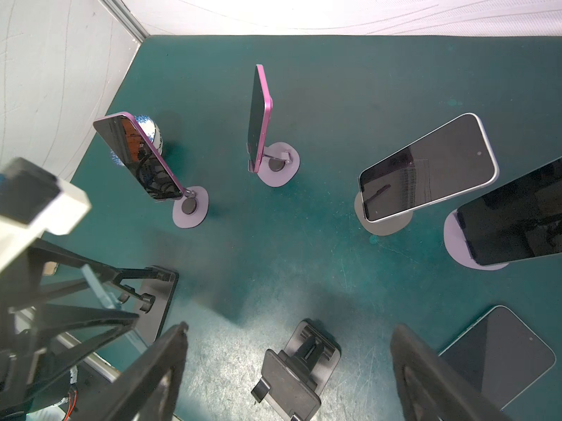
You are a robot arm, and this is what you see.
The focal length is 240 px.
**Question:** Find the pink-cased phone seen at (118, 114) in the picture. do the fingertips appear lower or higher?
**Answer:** lower

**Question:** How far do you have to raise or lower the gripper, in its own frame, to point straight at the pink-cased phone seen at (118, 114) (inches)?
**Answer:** up by 1.8 in

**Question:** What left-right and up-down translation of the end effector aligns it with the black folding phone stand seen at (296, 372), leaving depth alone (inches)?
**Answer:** right by 0.4 in; down by 6.4 in

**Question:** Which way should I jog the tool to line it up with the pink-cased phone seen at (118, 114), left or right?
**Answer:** left

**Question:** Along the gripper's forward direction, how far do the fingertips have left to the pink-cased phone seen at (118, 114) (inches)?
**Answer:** about 11.0 in

